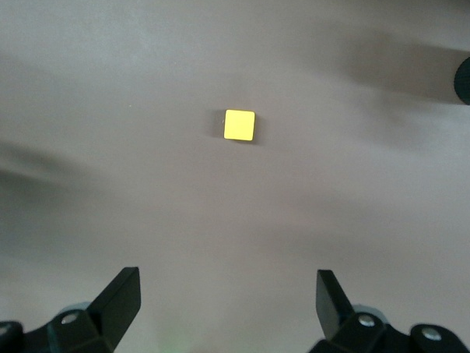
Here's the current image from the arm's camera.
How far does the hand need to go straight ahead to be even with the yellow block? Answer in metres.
0.372
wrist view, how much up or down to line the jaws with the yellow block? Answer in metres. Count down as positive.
-0.097
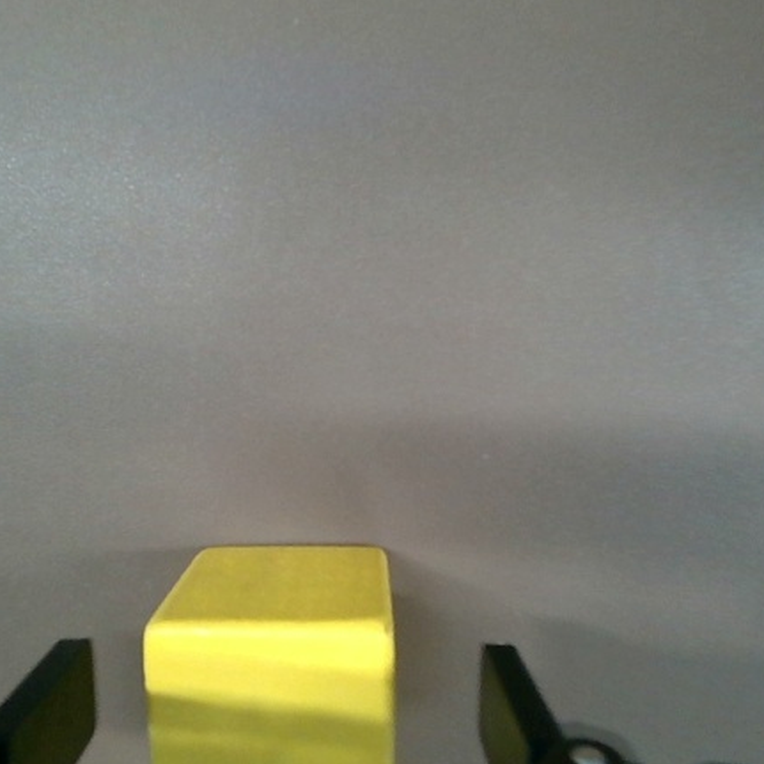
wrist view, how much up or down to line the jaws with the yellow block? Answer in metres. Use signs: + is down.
-0.017
